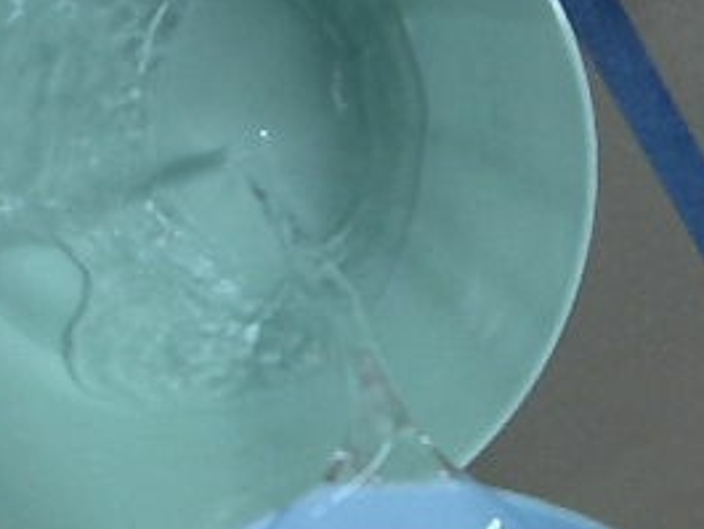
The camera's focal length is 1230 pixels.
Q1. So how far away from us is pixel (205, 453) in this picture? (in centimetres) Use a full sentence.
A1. Pixel (205, 453) has a depth from the camera of 21.7 centimetres.

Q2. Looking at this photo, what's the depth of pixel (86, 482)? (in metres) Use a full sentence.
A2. From where the picture was taken, pixel (86, 482) is about 0.203 metres away.

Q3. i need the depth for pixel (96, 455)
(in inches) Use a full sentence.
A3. From where the picture was taken, pixel (96, 455) is about 8.3 inches away.

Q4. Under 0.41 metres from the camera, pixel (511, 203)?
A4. yes

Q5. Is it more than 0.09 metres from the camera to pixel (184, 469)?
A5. yes

